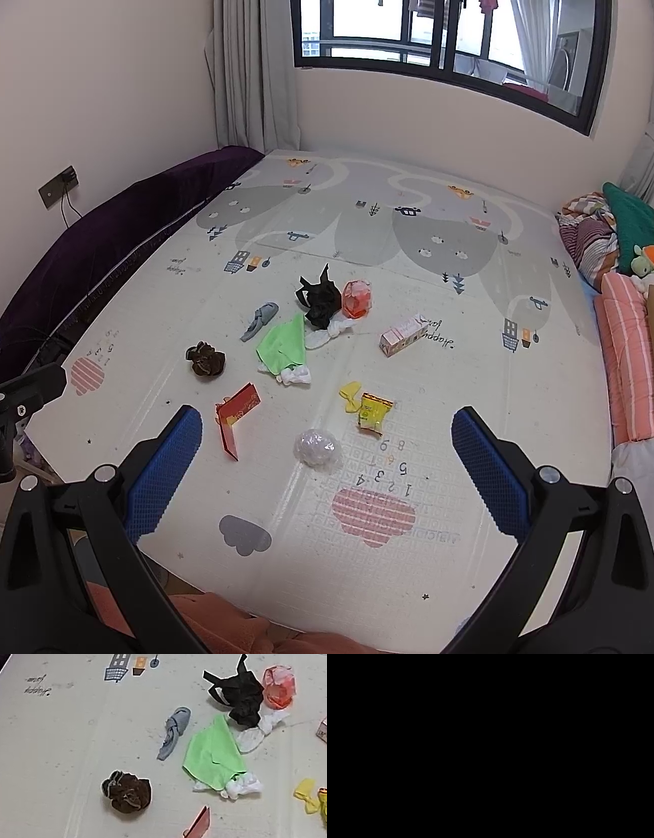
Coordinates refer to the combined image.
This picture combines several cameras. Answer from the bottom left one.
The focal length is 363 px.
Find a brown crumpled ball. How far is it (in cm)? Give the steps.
Location: (128, 793)
Opposite edges: (101, 784), (150, 801)
Apparent size = sqrt((150 - 101)^2 + (801 - 784)^2) = 52 px
Actual size: about 9.0 cm
Depth = focal length * actual size / apparent size = 363 * 9.0 / 52 = 62.8 cm
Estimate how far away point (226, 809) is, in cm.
64.3
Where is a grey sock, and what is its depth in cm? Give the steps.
Location: (175, 731)
Opposite edges: (157, 758), (185, 707)
Apparent size = sqrt((185 - 157)^2 + (758 - 707)^2) = 58 px
Actual size: about 11.9 cm
Depth = focal length * actual size / apparent size = 363 * 11.9 / 58 = 74.5 cm
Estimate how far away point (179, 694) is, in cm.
79.3
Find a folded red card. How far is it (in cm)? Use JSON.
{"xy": [198, 829], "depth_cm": 58.0}
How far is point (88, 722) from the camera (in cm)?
75.9
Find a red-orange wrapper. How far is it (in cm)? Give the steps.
Location: (280, 686)
Opposite edges: (277, 665), (281, 709)
Apparent size = sqrt((281 - 277)^2 + (709 - 665)^2) = 44 px
Actual size: about 9.5 cm
Depth = focal length * actual size / apparent size = 363 * 9.5 / 44 = 78.4 cm
